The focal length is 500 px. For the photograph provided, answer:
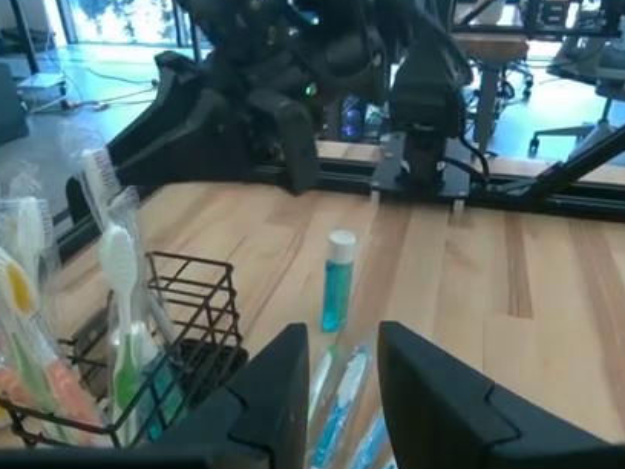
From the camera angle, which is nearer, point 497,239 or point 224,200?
point 497,239

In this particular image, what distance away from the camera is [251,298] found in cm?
48.8

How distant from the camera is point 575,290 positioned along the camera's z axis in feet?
1.601

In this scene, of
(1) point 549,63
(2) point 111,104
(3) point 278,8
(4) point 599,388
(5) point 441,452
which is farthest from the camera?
(2) point 111,104

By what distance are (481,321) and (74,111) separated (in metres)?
3.995

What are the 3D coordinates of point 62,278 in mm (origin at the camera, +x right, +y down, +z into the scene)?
(-268, 46, 521)

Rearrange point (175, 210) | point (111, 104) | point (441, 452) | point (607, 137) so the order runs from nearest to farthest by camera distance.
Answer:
1. point (441, 452)
2. point (607, 137)
3. point (175, 210)
4. point (111, 104)

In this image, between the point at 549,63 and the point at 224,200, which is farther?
the point at 549,63

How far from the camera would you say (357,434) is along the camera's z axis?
0.346 m

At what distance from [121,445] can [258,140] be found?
7.13 inches

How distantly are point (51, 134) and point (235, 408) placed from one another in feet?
12.440

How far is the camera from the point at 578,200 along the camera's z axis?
2.014 ft

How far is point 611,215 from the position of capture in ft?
1.968

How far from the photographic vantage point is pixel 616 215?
1.964 feet

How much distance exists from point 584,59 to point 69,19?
4.425m

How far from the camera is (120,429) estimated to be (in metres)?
0.245

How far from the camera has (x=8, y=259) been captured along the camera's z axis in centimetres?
19.6

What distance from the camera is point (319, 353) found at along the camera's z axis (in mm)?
419

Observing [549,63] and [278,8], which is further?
[549,63]

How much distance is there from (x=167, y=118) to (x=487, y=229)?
1.347 ft

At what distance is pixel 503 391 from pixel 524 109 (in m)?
3.797

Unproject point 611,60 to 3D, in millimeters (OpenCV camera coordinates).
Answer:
(1548, -900, 2601)

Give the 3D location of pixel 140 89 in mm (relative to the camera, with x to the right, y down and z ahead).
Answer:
(-1411, -1183, 4041)
